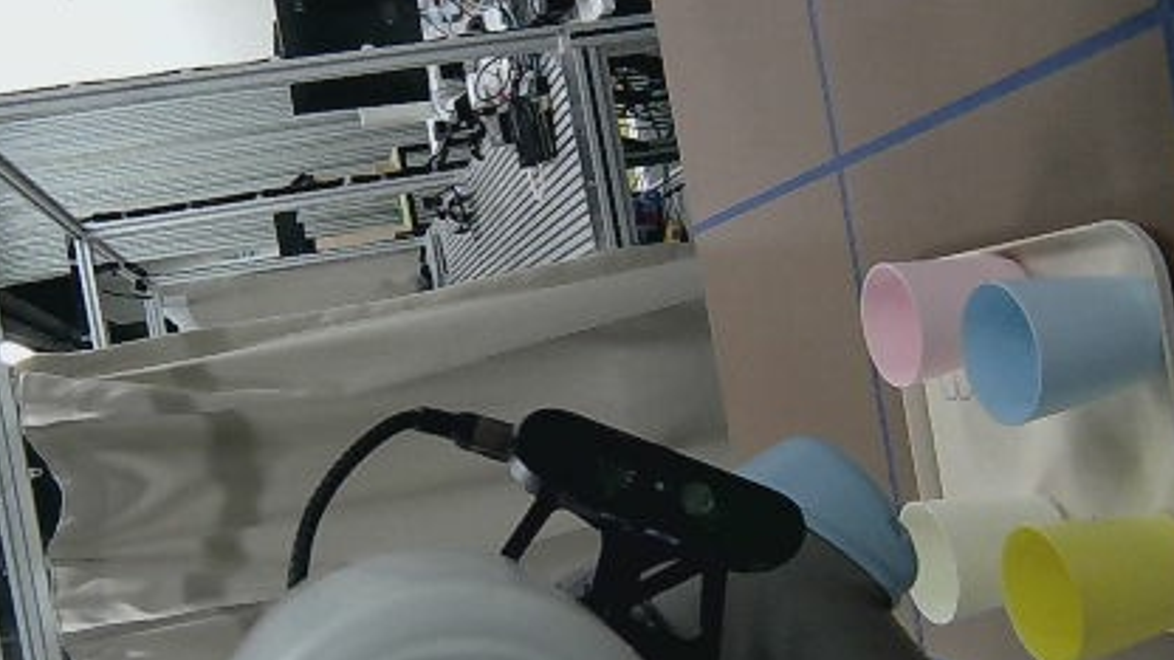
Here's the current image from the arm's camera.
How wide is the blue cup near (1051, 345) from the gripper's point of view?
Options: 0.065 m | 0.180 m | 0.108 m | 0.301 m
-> 0.065 m
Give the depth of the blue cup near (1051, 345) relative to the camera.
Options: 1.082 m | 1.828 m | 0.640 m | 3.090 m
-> 0.640 m
